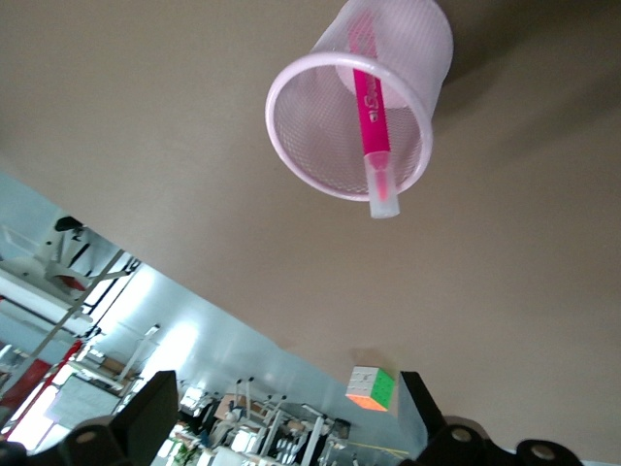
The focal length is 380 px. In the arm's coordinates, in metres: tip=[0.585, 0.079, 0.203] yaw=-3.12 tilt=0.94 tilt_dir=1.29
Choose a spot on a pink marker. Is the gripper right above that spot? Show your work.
Pink marker: at (372, 112)
Going straight down, the gripper lands at: (364, 196)
Offset right in the picture ≈ -0.005 m (as if seen from straight overhead; perspective puts the point's pixel right of the landing spot)
Offset up in the picture ≈ 0.048 m
Picture right, in the arm's axes = (cos(yaw), sin(yaw)) = (cos(-3.12), sin(-3.12)) = (-1.000, -0.022)
Picture up, in the arm's axes = (-sin(yaw), cos(yaw)) = (0.022, -1.000)
Move = offset right · picture right + offset up · picture up = -0.005 · (-1.000, -0.022) + 0.048 · (0.022, -1.000) = (0.006, -0.048) m
Target = tip + move = (0.585, 0.079) + (0.006, -0.048) = (0.591, 0.031) m
Distance to move = √(0.006² + (-0.048)²) = 0.048 m
Lined up (within 0.02 m)? 0.048 ≥ 0.02, so no
